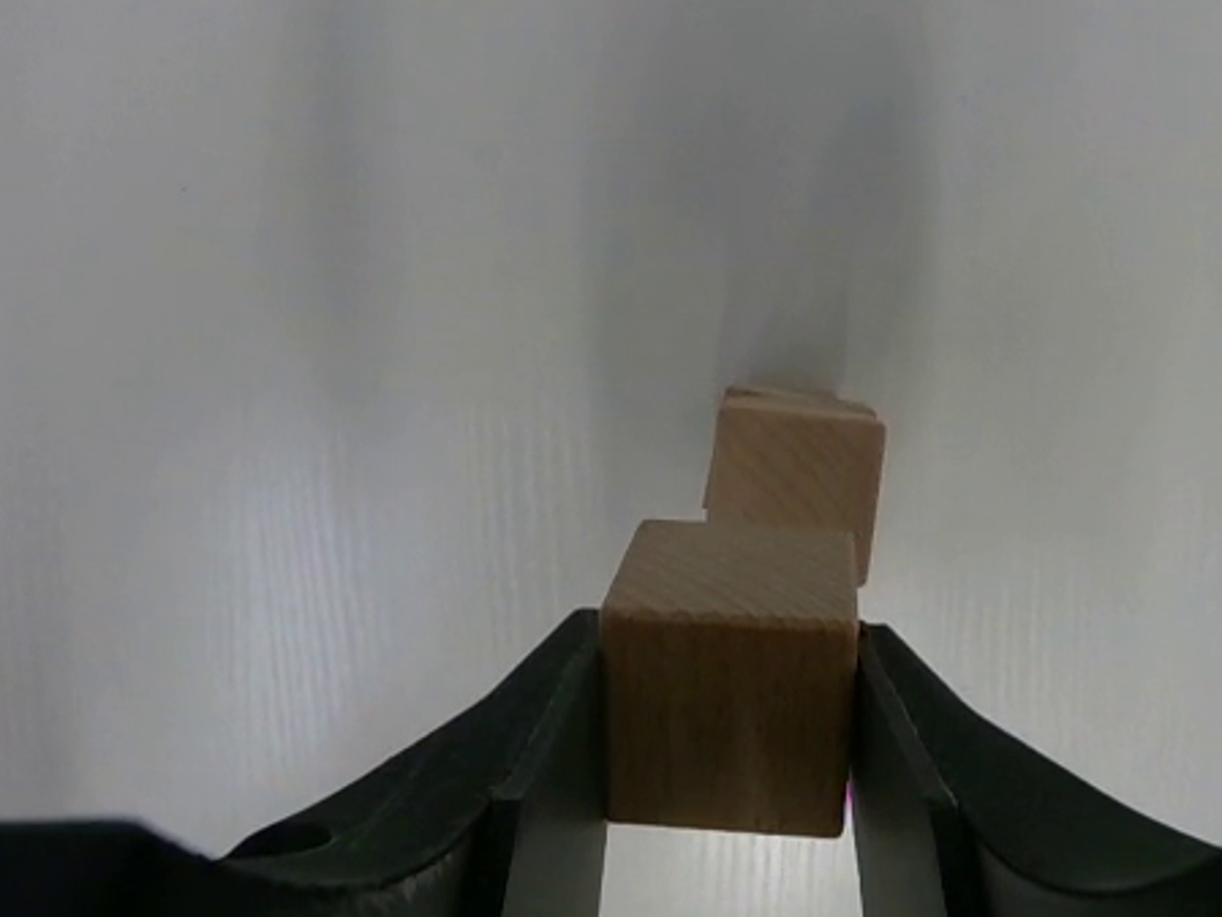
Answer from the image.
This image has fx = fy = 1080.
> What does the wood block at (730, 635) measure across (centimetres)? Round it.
3 cm.
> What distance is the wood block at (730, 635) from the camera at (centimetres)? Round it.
12 cm.
